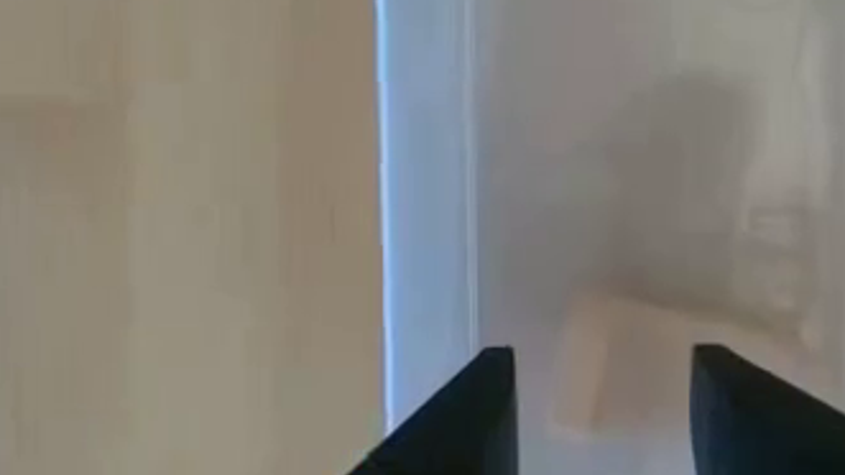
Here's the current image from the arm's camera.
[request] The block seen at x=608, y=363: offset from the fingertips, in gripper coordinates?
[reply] right: 0.012 meters / down: 0.053 meters / forward: 0.104 meters
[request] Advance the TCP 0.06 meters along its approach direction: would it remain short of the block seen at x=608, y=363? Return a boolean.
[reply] true
